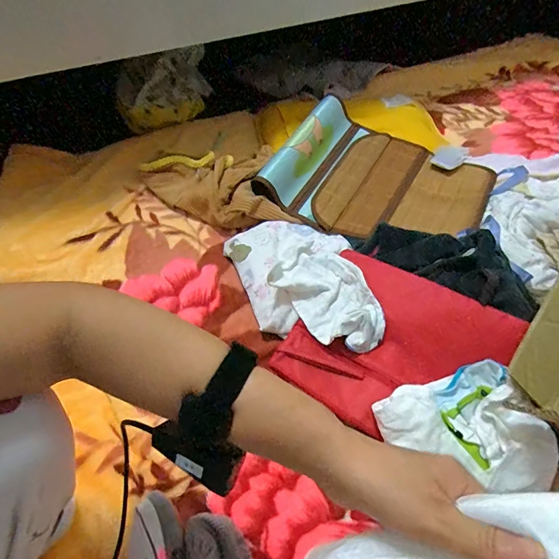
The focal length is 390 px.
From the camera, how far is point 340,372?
0.599m

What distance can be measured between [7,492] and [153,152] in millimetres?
800

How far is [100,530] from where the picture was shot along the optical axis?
1.545 ft

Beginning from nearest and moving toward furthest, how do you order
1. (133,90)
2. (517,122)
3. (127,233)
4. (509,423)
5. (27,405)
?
1. (27,405)
2. (509,423)
3. (127,233)
4. (133,90)
5. (517,122)

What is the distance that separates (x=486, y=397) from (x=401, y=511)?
0.353m

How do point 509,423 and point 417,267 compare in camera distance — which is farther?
point 417,267

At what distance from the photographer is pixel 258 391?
267 millimetres

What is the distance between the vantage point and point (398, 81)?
1.078m

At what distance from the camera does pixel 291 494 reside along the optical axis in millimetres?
532

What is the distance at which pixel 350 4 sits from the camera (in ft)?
2.810

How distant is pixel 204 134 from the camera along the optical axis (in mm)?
954

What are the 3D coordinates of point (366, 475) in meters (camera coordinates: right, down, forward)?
(0.052, 0.119, 0.249)

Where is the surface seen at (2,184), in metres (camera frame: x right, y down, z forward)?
(-0.578, -0.198, 0.774)

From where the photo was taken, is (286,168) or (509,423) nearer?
(509,423)

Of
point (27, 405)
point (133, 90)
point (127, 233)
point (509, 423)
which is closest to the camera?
point (27, 405)

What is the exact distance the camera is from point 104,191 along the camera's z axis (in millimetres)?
860

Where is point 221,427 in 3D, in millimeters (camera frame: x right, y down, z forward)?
(-41, 103, 277)

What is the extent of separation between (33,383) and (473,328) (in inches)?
22.25

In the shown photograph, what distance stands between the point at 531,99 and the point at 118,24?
105.9cm

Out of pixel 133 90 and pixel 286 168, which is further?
pixel 133 90

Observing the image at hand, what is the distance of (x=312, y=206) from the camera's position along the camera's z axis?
30.58 inches

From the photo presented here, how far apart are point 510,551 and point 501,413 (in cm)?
34.3

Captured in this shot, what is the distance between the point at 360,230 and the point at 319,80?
0.546 m
